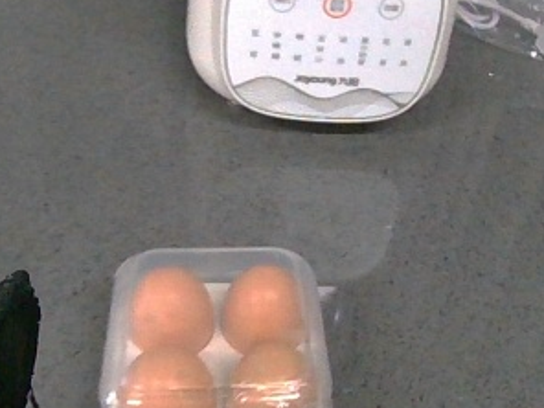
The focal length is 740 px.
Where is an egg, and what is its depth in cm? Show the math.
Location: (171, 313)
Edge pixels: (131, 309), (212, 309)
Span in the image = 212 − 131 = 81 px
Physical span ≈ 3.9 cm
Depth = focal length × physical span / span in the image = 740 × 3.9 / 81 = 35.6 cm
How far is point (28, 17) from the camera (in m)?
0.70
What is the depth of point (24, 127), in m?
0.55
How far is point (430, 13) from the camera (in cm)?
51.2
